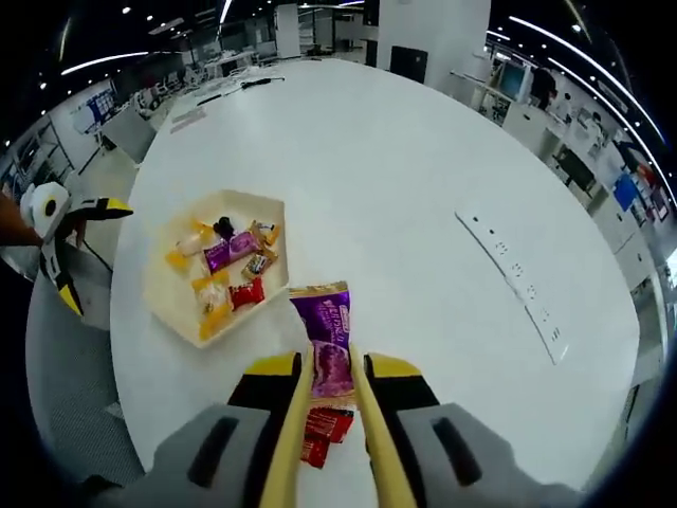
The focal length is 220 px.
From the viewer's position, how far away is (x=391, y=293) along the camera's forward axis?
0.24 metres

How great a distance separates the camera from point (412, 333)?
0.22 metres

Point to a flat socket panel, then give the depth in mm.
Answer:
(518, 277), 247 mm

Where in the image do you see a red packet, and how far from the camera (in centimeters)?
(324, 432), 15.6 centimeters

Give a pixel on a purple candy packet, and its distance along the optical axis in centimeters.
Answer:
[323, 337], 13.1 centimeters

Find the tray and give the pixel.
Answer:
(169, 304)

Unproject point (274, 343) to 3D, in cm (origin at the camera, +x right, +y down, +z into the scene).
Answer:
(-6.3, 9.0, 21.2)

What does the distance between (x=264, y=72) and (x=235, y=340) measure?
4.682 feet

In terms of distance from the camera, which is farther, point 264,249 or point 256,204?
point 256,204

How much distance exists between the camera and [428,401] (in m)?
0.06

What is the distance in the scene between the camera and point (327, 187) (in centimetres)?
33.4

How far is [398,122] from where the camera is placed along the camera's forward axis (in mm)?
478

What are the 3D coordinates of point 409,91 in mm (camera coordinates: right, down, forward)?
(294, -651, 668)

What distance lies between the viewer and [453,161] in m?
0.39

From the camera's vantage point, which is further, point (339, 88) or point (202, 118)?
point (339, 88)

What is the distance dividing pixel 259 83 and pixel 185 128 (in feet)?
1.49

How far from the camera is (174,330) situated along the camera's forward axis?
21.2 cm

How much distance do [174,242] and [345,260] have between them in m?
0.25

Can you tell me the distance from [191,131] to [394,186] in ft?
2.07

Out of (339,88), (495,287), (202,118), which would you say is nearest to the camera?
(495,287)

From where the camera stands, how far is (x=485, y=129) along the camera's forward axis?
52.4 centimetres
